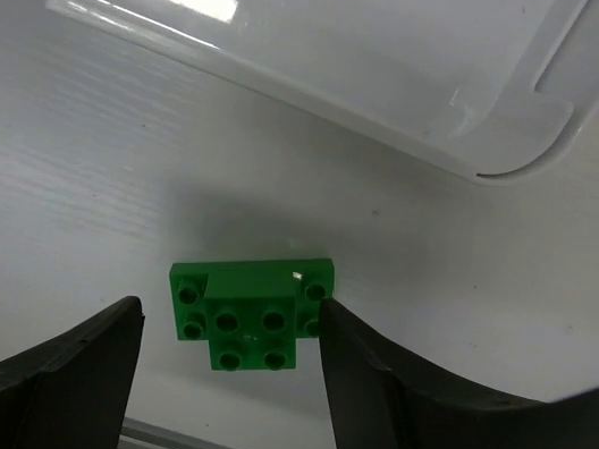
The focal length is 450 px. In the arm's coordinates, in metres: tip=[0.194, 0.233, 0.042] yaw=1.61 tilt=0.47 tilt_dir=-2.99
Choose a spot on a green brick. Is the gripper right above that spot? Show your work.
Green brick: pixel (250, 307)
Spot straight below the gripper: (229, 303)
Gap right in the picture ≈ 0.007 m
Gap up in the picture ≈ -0.001 m
Picture right, in the arm's axes = (cos(yaw), sin(yaw)) = (cos(1.61), sin(1.61)) = (-0.039, 0.999)
Picture up, in the arm's axes = (-sin(yaw), cos(yaw)) = (-0.999, -0.039)
Move = gap right × picture right + gap up × picture up = 0.007 × (-0.039, 0.999) + (-0.001) × (-0.999, -0.039) = (0.001, 0.007) m
Target = tip + move = (0.194, 0.233) + (0.001, 0.007) = (0.195, 0.240) m
Length of the move = √(0.001² + 0.007²) = 0.007 m
Lined up (within 0.02 m)? 0.007 < 0.02, so yes
